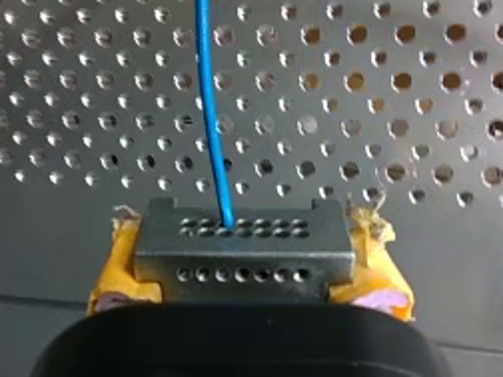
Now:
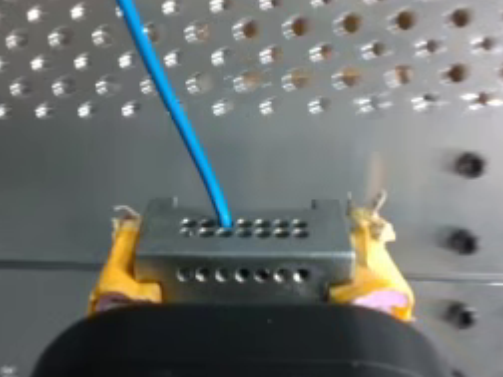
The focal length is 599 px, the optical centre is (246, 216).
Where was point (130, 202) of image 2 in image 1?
hidden
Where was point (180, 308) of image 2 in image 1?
on the gripper
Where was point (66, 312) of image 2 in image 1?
hidden
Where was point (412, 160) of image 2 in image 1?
out of view
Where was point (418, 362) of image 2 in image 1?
on the gripper
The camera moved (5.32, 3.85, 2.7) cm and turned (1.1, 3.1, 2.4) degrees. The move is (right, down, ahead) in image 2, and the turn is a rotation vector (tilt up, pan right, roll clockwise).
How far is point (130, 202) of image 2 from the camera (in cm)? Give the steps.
Same point in image 1: hidden, so can't triangulate
Depth by eye ≈ 28.5 cm
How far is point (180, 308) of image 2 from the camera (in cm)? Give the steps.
Same point in image 1: it moves with the camera, so can't triangulate
Depth by eye ≈ 9.1 cm
